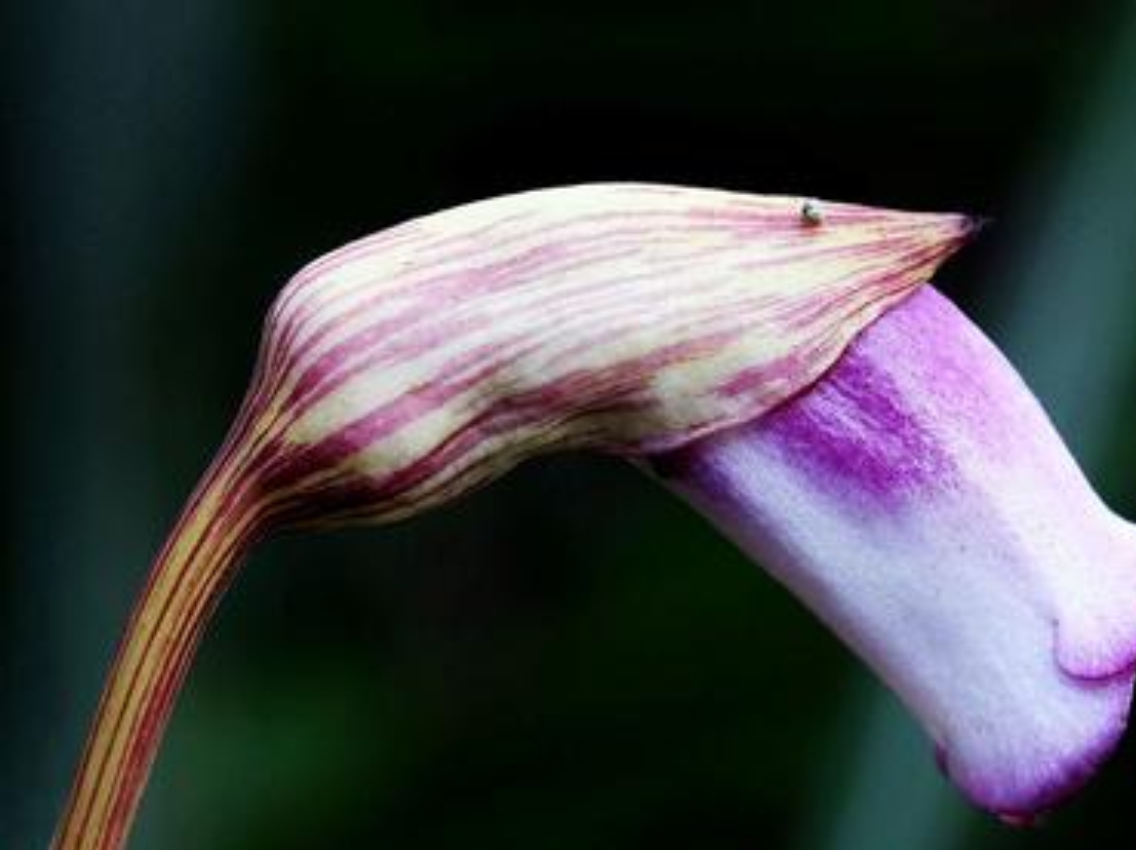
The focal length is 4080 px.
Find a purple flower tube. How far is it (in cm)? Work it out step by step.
Location: (955, 552)
Edge pixels: (795, 398), (1122, 719)
Span in pixels = sqrt((1122 - 795)^2 + (719 - 398)^2) = 458 px
Actual span ≈ 1.6 cm
Distance from the camera = focal length * actual span / span in pixels = 4080 * 1.6 / 458 = 14.3 cm
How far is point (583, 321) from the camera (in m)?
0.140
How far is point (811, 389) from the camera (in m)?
0.142
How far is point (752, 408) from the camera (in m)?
0.141
